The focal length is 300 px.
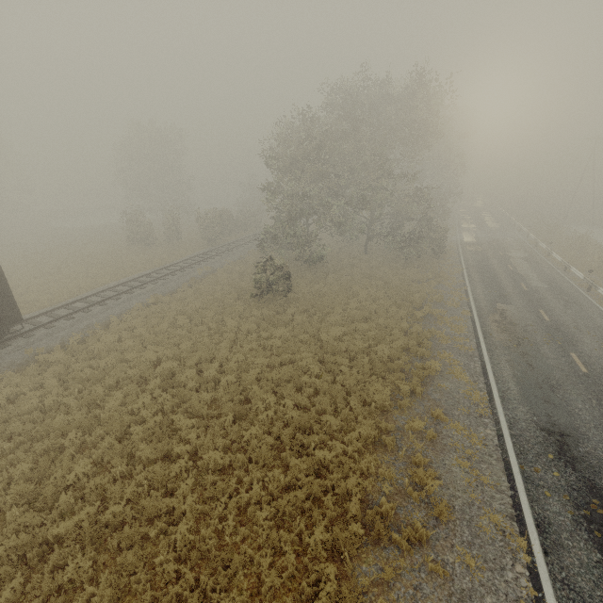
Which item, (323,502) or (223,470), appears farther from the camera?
(223,470)

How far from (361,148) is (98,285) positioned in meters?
22.7

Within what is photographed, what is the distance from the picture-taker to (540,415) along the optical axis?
10492 mm

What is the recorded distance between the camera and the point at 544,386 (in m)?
11.9

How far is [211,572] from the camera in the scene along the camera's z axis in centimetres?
682

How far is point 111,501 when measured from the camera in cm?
786

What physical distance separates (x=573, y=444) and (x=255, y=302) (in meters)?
16.2

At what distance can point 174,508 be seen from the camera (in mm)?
7992

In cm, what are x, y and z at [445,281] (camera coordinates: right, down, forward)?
(1124, -159, 2359)

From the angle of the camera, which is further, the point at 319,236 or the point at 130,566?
the point at 319,236

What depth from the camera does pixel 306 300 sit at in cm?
2027

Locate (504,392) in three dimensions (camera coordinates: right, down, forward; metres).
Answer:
(7.87, 3.52, 11.68)

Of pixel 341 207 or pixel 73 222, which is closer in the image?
pixel 341 207

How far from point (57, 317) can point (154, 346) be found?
663 centimetres

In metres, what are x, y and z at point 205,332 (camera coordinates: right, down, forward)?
(-5.22, 1.67, 16.47)

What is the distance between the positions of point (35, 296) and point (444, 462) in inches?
1036

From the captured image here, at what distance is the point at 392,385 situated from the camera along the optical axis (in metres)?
12.4

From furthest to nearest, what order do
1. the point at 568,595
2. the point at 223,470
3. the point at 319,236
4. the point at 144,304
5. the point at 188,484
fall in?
the point at 319,236 > the point at 144,304 > the point at 223,470 > the point at 188,484 > the point at 568,595

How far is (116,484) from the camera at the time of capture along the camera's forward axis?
8211 mm

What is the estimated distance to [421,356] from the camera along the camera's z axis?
46.9ft

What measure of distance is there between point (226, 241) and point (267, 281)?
61.9ft

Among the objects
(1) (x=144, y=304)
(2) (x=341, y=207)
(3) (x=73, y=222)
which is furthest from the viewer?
(3) (x=73, y=222)
